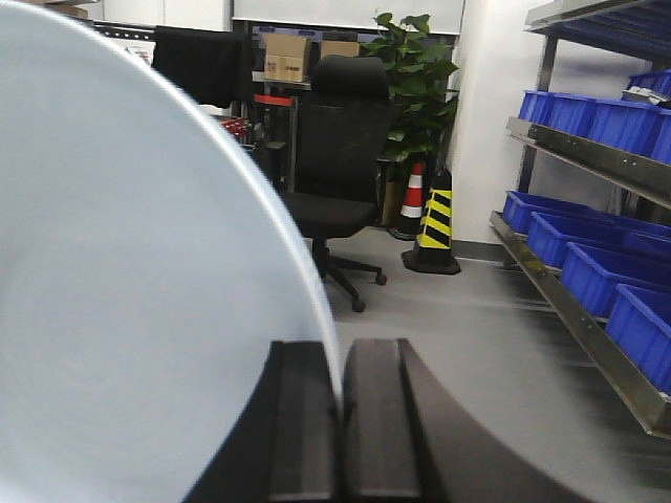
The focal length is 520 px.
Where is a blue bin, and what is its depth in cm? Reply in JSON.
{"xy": [625, 126], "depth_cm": 170.4}
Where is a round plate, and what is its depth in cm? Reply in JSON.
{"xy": [157, 267], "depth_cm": 13.1}
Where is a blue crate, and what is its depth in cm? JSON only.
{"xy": [640, 324], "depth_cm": 140.5}
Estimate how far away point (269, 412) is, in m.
0.086
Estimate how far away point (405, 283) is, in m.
2.846
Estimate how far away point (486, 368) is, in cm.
206.4
